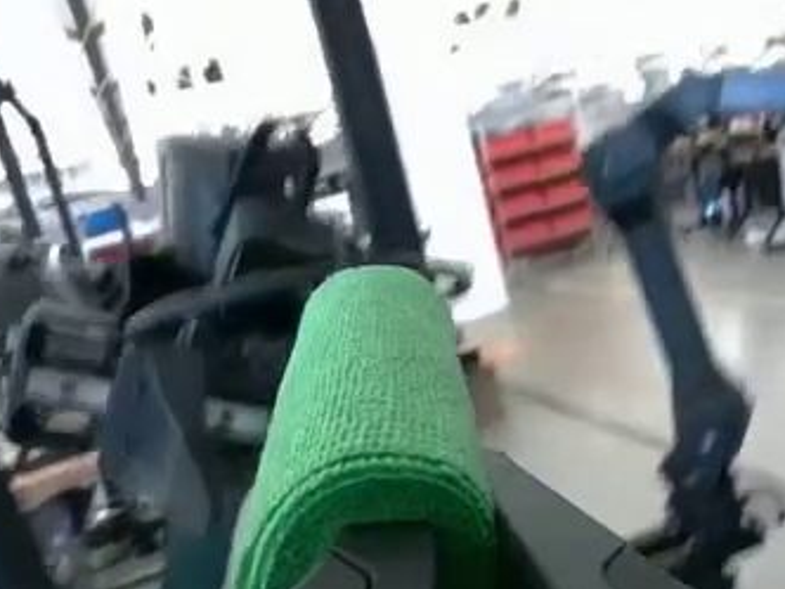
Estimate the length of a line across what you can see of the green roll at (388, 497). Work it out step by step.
Physical span ≈ 2.8 cm
Endpoints: (255, 489), (493, 504)
Span in the image = sqrt((493 - 255)^2 + (504 - 489)^2) = 238 px
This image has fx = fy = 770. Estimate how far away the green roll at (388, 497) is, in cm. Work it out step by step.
Distance = focal length * physical span / span in the image = 770 * 2.8 / 238 = 9.1 cm
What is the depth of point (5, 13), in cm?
382.8
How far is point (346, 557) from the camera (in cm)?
7.3
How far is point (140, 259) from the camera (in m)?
0.37
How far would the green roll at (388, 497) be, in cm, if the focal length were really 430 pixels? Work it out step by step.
Distance = focal length * physical span / span in the image = 430 * 2.8 / 238 = 5.1 cm
